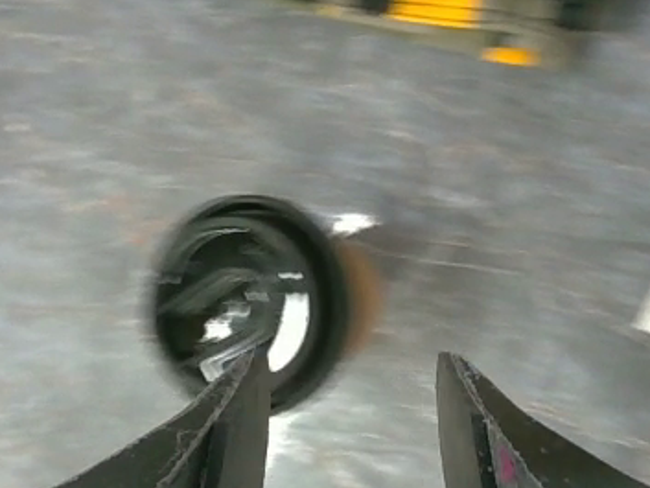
Okay, the surface at (x=326, y=190) versus the surface at (x=190, y=487): which one's closer to the camera?
the surface at (x=190, y=487)
how far away is the surface at (x=19, y=0) from the camera in this shot
(Unit: inches)
17.9 in
please estimate depth for the surface at (x=221, y=422)
(Unit: inches)
4.1 in
is the surface at (x=641, y=251) more distant from the lens than the surface at (x=291, y=81)
Reply YES or NO.
NO
What's the camera's distance to the surface at (x=264, y=6) in inches?
15.5 in
